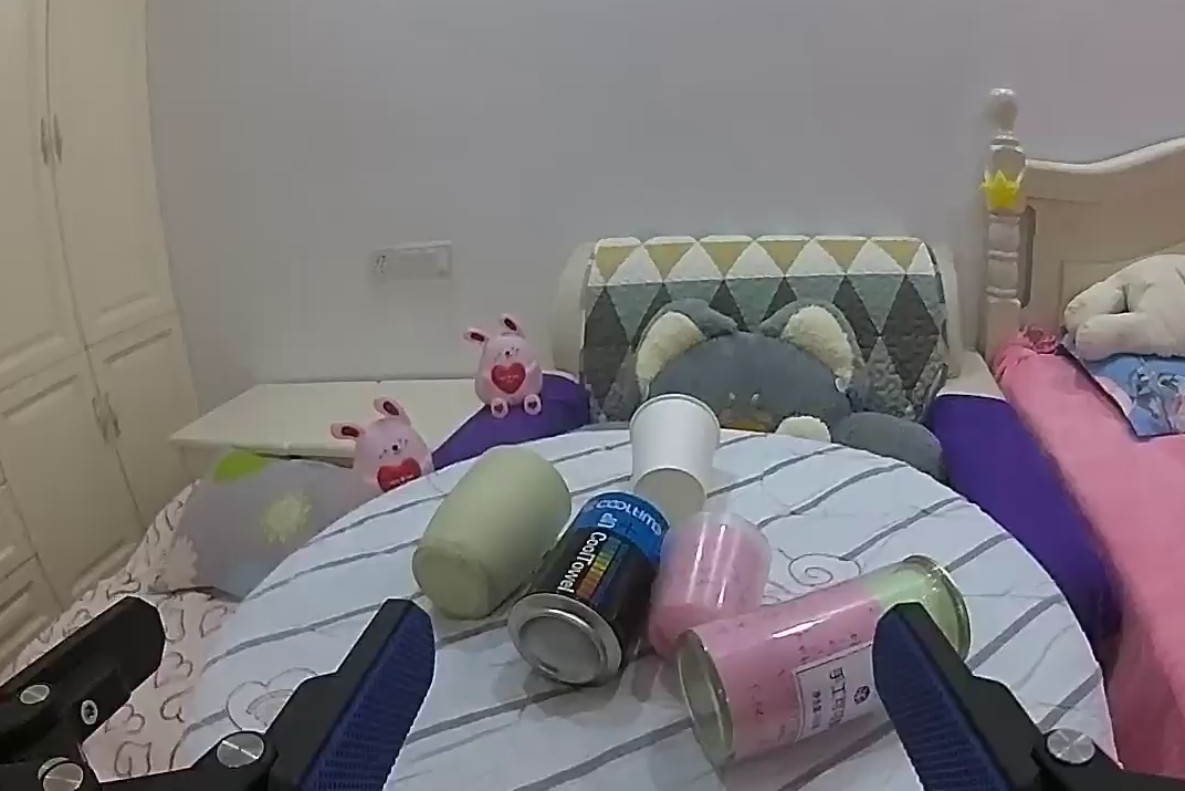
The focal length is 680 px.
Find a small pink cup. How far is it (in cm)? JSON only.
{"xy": [714, 557], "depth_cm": 36.6}
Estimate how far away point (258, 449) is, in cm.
134.6
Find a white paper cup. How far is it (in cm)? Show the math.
Position in the image: (671, 427)
Edge pixels: (632, 459), (713, 459)
Size in the image = 713 - 632 = 81 px
Actual size: about 5.9 cm
Distance from the camera = focal length * actual size / size in the image = 680 * 5.9 / 81 = 49.5 cm
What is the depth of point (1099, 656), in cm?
60.7
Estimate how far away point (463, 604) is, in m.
0.40
